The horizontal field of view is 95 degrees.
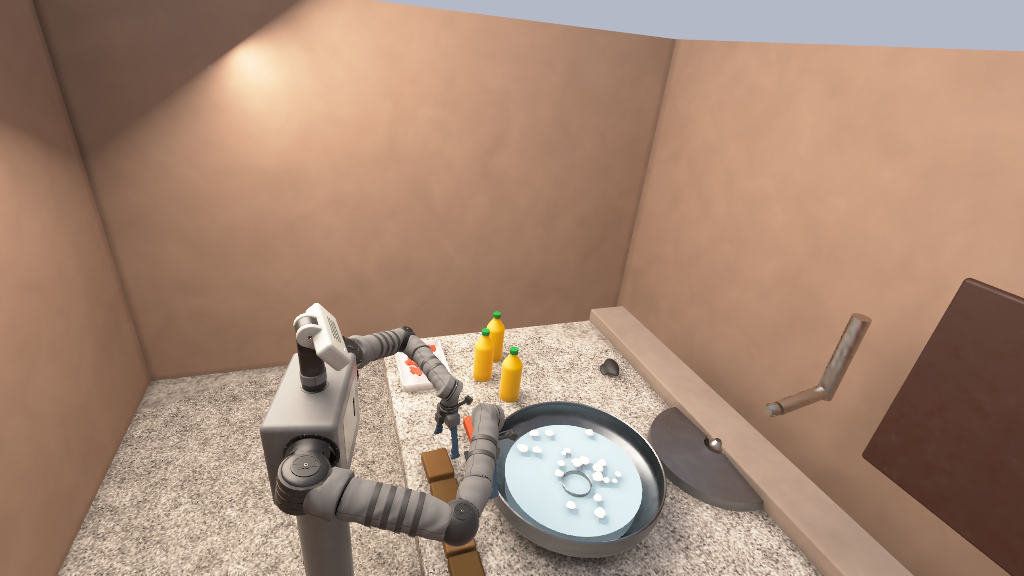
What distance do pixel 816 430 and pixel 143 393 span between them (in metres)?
3.899

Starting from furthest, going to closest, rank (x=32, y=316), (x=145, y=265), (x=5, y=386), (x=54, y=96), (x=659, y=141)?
(x=659, y=141)
(x=145, y=265)
(x=54, y=96)
(x=32, y=316)
(x=5, y=386)

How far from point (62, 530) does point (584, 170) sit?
3.405 meters

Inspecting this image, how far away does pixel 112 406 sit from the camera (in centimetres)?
255.7

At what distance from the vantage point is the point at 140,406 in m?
2.876

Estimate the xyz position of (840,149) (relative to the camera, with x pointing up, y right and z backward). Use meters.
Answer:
(0.650, 1.542, -2.226)

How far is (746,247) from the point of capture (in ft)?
9.118

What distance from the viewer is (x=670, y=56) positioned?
10.670 feet

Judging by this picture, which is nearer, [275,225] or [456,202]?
[275,225]

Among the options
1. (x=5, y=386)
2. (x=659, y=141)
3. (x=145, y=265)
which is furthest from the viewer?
(x=659, y=141)

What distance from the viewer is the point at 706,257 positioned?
10.130 ft

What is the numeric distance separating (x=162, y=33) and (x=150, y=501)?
7.525ft

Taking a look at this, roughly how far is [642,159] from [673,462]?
93.48 inches

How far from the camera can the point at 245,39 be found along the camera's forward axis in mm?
2437

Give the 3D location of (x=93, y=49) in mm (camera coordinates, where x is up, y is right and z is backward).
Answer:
(1138, -1996, -2262)

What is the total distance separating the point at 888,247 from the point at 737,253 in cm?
83.4

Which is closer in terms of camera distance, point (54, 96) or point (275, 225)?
point (54, 96)

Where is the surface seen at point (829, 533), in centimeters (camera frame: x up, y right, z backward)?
(-83.6, 108.1, -161.4)

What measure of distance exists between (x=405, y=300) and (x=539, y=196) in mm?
1224

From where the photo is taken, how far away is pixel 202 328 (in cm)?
303.7

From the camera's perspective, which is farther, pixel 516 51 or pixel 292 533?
pixel 516 51

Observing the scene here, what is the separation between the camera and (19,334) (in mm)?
1870

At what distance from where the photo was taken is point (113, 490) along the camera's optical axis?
92.99 inches
